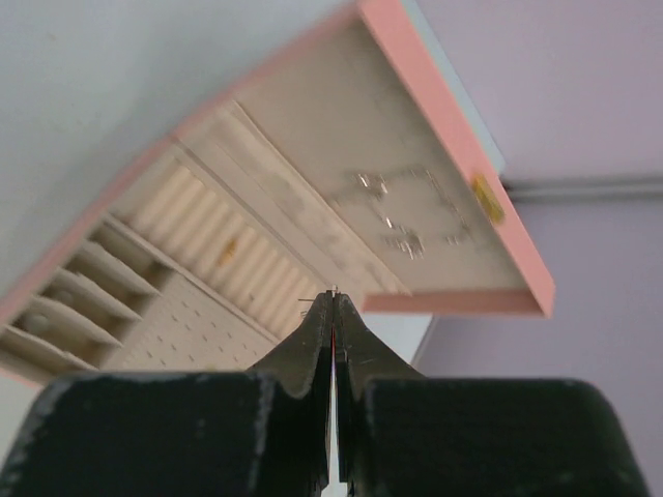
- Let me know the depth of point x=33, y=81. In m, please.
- approx. 0.283 m
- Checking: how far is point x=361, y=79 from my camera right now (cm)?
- approx. 19.8 cm
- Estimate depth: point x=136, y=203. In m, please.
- approx. 0.265 m
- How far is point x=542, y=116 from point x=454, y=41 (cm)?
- approx. 16.7 cm
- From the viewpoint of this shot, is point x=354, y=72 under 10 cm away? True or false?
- false
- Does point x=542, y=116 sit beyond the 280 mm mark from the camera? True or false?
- true
